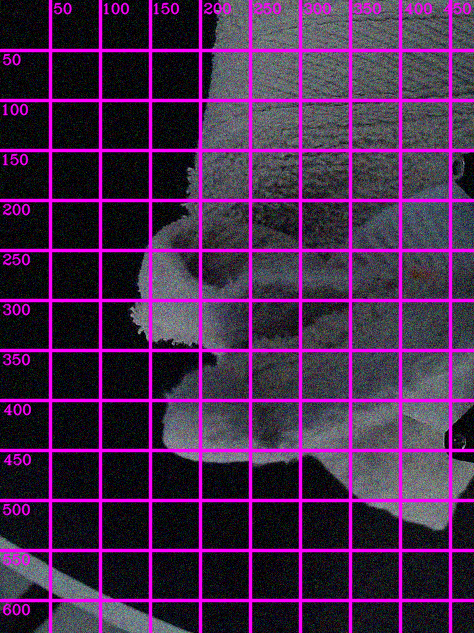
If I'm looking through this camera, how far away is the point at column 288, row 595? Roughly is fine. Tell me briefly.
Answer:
The camera is 39 centimetres from the point at column 288, row 595.
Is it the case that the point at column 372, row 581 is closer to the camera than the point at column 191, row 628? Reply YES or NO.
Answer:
YES
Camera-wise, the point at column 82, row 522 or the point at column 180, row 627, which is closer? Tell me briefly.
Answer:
The point at column 82, row 522 is closest.
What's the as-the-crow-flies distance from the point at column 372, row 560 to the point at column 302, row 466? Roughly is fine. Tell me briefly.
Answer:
Best guess: 10 centimetres.
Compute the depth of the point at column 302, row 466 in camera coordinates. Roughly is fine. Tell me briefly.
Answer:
29 centimetres from the camera.
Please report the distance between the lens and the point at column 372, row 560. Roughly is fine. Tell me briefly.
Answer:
Roughly 32 centimetres.
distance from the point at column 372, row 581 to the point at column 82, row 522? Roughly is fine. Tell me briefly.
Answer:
It's about 27 centimetres.
